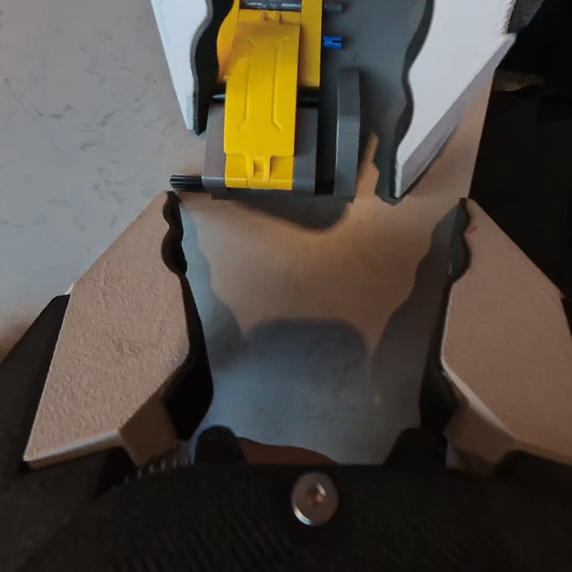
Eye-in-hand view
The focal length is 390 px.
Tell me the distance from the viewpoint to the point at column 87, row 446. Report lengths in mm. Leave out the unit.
67
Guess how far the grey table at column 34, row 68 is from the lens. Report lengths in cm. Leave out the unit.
15.0
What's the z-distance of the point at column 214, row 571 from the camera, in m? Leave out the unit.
0.050
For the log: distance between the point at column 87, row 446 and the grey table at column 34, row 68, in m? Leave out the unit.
0.155
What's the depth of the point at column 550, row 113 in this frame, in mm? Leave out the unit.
217
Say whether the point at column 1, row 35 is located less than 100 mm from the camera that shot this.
Nope
